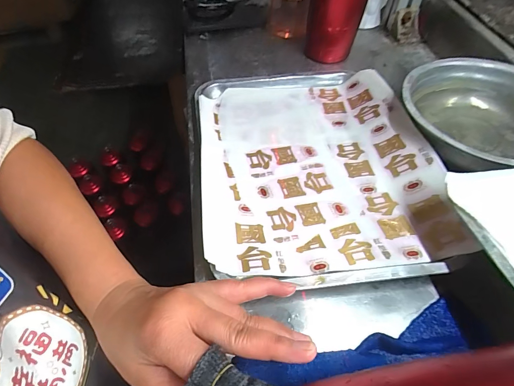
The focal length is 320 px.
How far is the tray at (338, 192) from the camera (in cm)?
38.4
